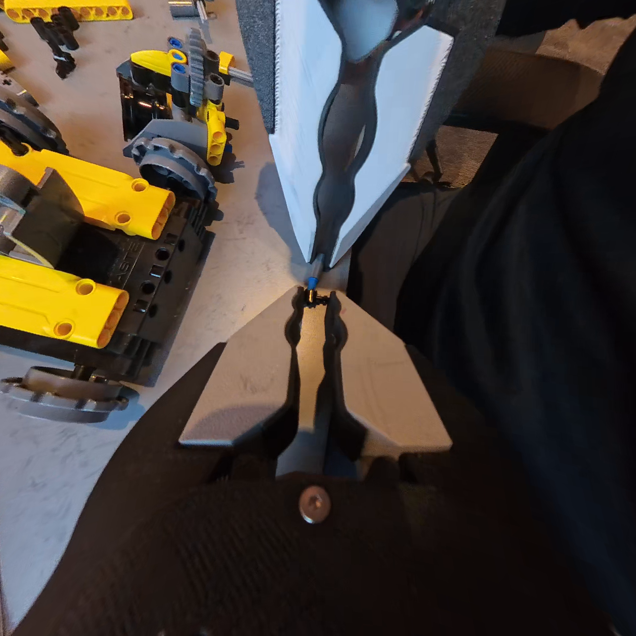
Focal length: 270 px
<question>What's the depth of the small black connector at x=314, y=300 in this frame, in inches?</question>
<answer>The camera is 5.9in from the small black connector at x=314, y=300.</answer>
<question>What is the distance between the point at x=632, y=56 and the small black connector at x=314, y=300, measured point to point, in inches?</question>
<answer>I'd say 8.5in.</answer>
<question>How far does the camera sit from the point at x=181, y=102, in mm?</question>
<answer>About 136mm from the camera.</answer>
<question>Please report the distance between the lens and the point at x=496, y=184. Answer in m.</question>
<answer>The camera is 0.244m from the point at x=496, y=184.</answer>
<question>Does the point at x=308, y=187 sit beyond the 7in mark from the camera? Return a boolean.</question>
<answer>false</answer>
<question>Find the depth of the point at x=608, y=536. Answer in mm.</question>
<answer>Depth: 117mm.</answer>
